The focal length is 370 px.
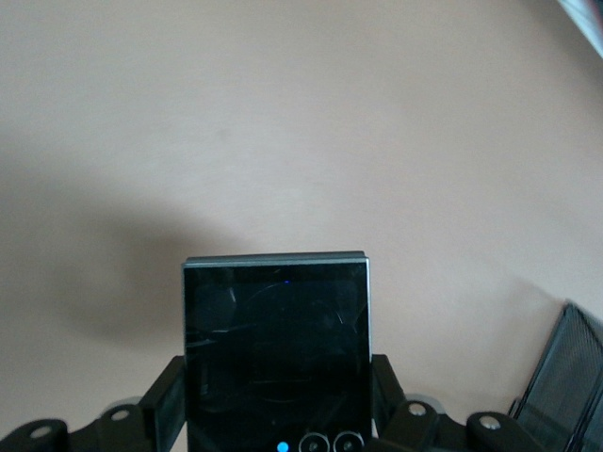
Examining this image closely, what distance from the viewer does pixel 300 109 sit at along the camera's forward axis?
11.15 inches

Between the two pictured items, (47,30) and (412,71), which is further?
(412,71)

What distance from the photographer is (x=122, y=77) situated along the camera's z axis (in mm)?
237

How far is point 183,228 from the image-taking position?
10.40 inches

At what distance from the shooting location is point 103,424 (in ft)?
0.344

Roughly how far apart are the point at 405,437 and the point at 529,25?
16.15 inches

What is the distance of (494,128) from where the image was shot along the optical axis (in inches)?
14.04

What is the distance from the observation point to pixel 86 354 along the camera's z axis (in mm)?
252

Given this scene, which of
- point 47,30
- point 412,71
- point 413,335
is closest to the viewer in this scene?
point 47,30

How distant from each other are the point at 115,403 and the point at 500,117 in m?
0.418

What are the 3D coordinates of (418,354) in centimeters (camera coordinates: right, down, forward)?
(11.4, 12.4, 36.3)

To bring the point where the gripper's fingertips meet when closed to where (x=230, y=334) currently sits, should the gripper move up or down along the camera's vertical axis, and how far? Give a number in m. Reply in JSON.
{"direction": "up", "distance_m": 0.023}

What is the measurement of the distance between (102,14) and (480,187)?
1.128 feet

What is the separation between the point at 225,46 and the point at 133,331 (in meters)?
0.214

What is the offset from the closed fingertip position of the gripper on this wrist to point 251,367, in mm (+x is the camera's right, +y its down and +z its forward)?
(-10, -10, -27)

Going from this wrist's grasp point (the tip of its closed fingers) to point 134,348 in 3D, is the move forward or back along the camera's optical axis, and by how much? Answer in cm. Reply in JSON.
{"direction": "forward", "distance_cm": 9.9}

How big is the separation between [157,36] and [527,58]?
34.2cm

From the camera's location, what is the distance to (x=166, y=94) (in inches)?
9.75

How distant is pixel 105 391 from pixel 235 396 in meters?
0.178

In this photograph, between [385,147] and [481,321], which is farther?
[481,321]

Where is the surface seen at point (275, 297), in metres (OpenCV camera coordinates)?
(-0.011, 0.025, 0.139)

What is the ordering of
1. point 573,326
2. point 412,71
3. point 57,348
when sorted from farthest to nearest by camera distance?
point 573,326
point 412,71
point 57,348

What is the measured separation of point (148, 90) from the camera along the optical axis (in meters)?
0.243

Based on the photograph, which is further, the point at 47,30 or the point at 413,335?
the point at 413,335

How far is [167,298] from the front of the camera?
0.875 ft

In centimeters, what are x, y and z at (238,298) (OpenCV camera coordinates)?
(-2.5, 2.6, 13.8)

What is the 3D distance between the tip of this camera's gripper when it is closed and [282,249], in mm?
138
